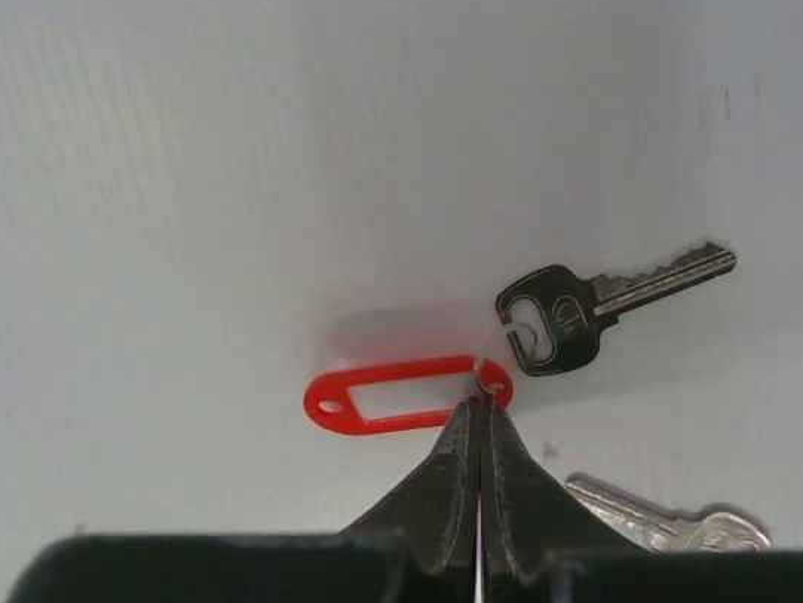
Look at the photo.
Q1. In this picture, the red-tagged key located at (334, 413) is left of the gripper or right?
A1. left

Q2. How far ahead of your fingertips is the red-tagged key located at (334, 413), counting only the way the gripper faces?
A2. 0.6 cm

